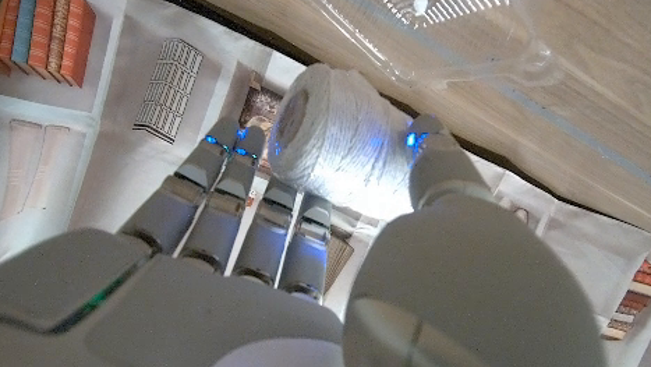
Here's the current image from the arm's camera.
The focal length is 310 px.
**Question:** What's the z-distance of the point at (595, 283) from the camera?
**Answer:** 27.1 inches

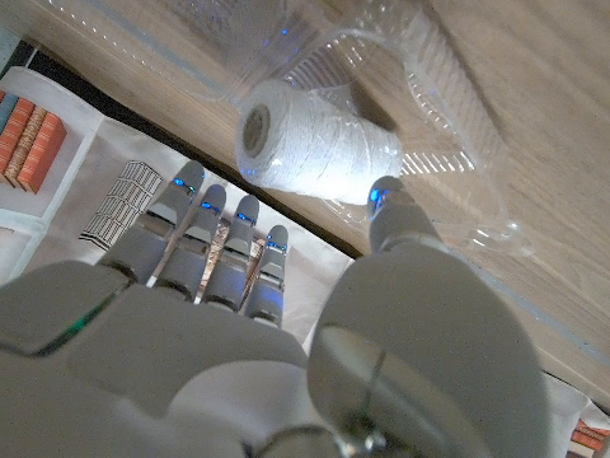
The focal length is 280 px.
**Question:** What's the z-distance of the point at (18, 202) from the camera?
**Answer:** 13.7 inches

